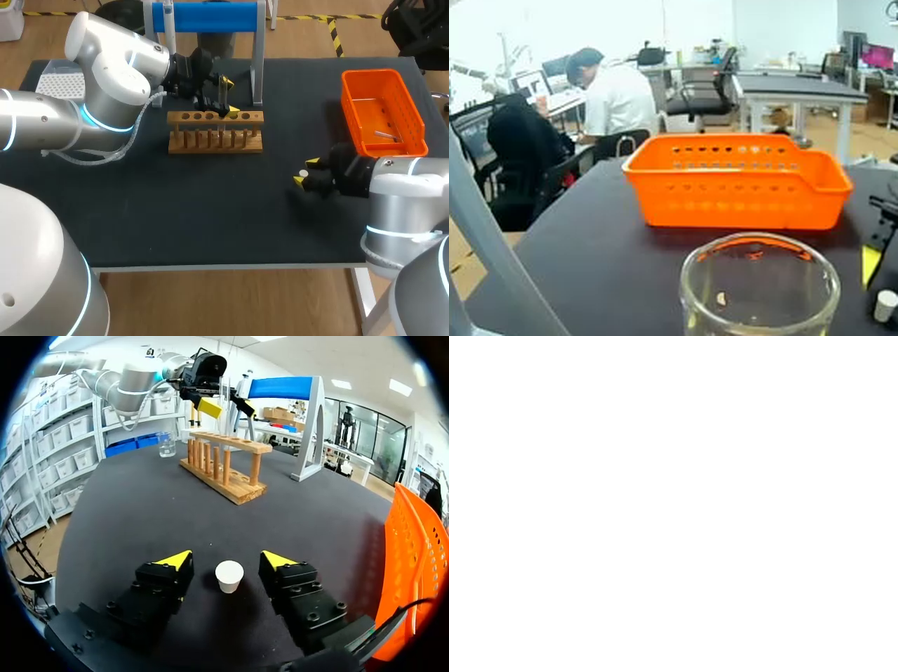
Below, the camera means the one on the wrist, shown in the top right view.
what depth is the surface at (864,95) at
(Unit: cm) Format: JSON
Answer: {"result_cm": 155.8}
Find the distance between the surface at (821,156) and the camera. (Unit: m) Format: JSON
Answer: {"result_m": 0.488}
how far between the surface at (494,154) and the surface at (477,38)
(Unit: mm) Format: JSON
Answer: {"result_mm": 2875}
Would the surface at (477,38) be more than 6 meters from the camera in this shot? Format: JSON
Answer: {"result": false}
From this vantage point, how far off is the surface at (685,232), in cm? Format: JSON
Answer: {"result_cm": 43.2}
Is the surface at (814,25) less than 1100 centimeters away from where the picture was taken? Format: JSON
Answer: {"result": true}
